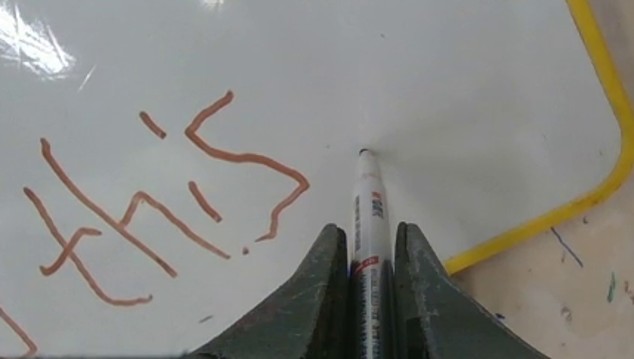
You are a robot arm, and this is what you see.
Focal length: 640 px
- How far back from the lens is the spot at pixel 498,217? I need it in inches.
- 8.9 in
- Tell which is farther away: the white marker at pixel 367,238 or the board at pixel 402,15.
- The board
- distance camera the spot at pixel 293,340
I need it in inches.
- 3.3 in
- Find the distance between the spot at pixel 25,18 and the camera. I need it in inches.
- 8.1 in
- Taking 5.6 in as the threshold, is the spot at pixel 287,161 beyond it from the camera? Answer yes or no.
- Yes
